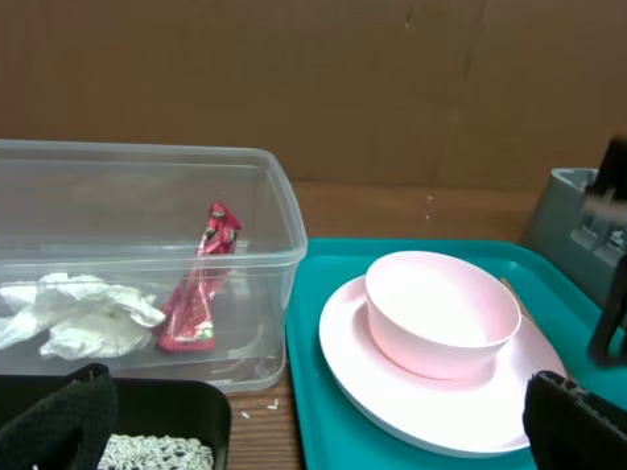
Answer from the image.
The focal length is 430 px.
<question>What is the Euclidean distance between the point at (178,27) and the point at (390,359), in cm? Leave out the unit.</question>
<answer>45</answer>
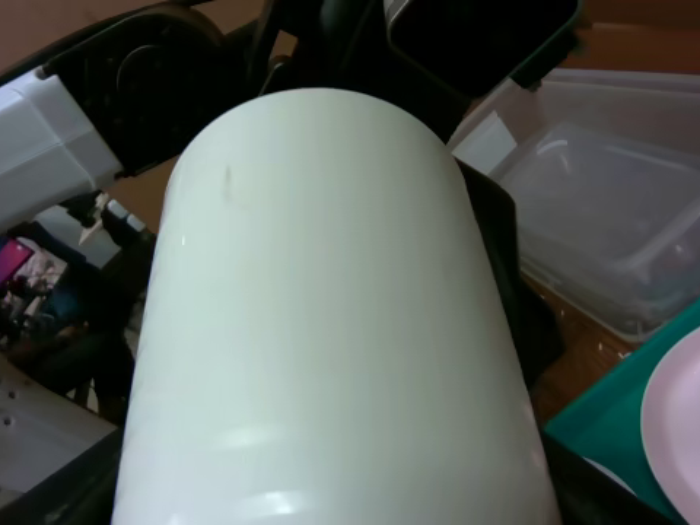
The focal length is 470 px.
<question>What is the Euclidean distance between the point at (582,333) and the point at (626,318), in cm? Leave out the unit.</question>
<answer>4</answer>
